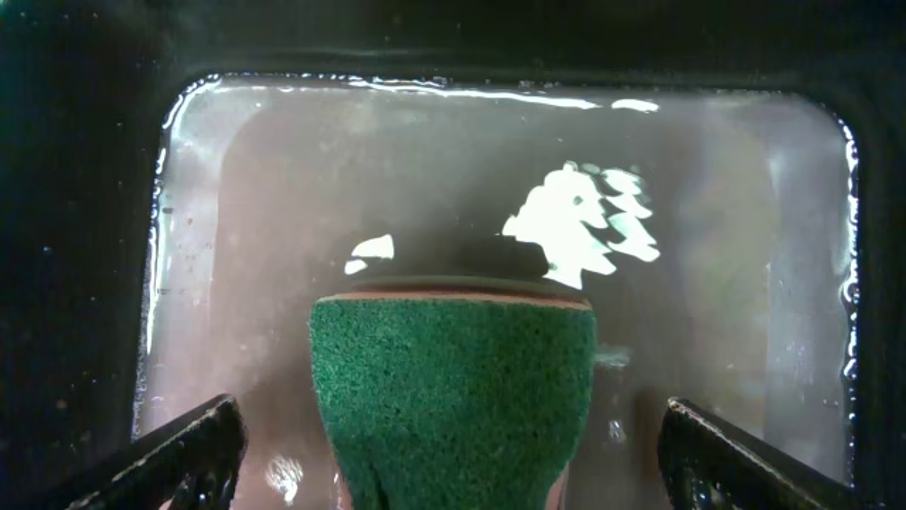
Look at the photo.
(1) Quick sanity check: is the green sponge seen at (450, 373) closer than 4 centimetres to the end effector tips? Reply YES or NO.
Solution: YES
